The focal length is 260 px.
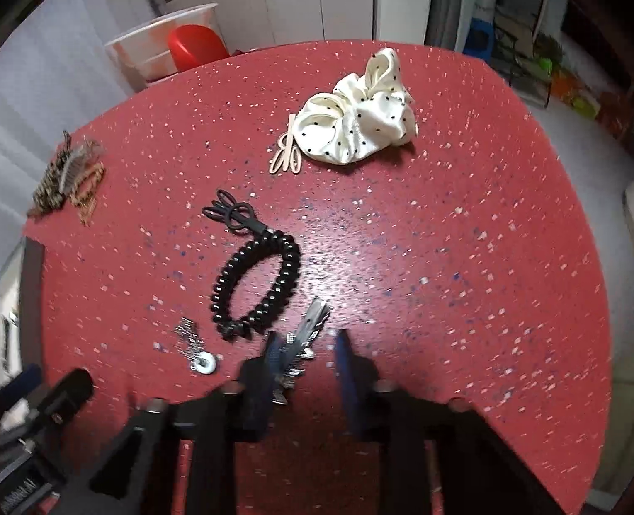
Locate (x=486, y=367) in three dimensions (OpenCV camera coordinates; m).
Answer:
(0.100, 0.061, 0.114)

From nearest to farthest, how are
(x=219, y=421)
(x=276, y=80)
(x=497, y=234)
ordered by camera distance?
(x=219, y=421) → (x=497, y=234) → (x=276, y=80)

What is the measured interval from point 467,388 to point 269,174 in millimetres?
183

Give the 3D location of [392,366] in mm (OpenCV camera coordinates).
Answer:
(40, 56, 120)

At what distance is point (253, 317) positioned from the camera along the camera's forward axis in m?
0.122

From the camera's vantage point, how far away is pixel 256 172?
6.60 inches

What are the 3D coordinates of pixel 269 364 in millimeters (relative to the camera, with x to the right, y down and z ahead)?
(-19, 42, 94)

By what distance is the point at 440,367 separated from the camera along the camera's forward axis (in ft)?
0.385

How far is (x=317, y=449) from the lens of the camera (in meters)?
0.107

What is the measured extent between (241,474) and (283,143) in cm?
22.3

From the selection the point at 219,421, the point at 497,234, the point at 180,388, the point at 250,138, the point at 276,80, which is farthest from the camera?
the point at 276,80

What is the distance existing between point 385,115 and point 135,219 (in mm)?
196

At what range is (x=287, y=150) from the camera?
0.169 metres

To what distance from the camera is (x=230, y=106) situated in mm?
203

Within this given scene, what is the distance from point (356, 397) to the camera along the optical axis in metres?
0.074

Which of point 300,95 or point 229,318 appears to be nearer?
point 229,318

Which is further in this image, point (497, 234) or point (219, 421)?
point (497, 234)

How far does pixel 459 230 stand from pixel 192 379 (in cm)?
18.6

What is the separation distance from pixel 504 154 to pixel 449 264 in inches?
5.29

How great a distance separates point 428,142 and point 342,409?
19.2cm

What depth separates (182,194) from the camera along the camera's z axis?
0.551ft

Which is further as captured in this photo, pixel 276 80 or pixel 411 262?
pixel 276 80

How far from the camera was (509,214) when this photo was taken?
146mm
